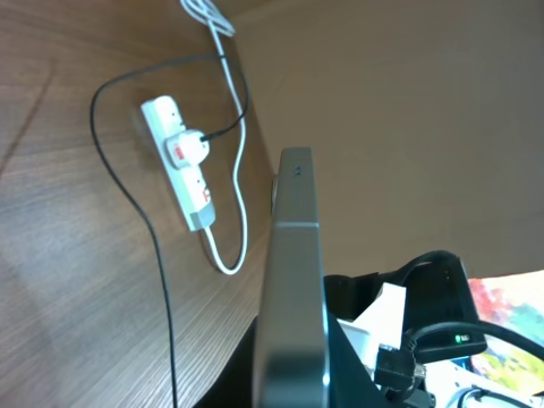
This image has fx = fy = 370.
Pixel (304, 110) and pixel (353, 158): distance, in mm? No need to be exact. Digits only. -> 168
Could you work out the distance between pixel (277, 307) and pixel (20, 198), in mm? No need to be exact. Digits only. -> 362
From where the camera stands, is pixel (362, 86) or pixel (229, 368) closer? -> pixel (229, 368)
